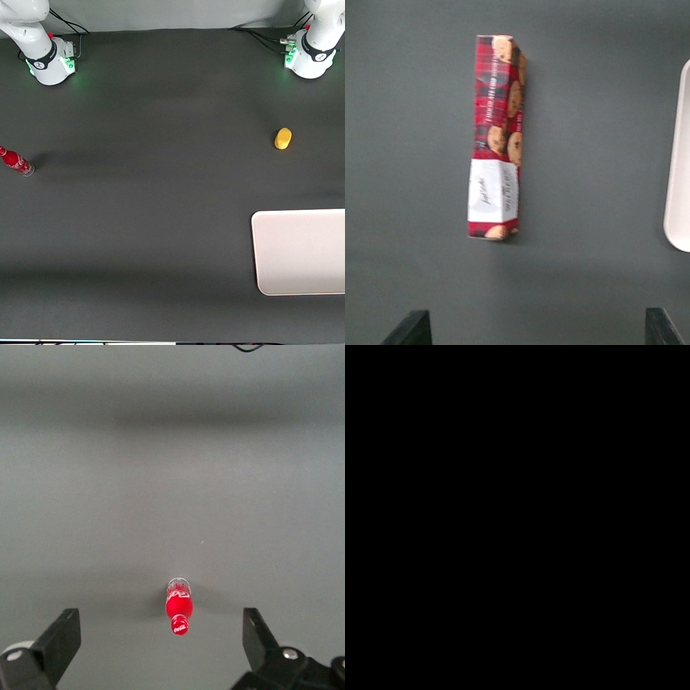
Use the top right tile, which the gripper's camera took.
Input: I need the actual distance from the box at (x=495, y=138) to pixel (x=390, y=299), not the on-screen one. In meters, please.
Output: 0.277
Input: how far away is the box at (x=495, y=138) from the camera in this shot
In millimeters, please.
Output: 410
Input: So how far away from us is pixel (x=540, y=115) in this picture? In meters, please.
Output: 0.488
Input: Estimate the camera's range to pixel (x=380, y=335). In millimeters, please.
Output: 515
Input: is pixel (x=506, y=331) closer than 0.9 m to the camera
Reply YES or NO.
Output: YES
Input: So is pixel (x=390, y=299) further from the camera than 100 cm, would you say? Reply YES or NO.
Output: NO
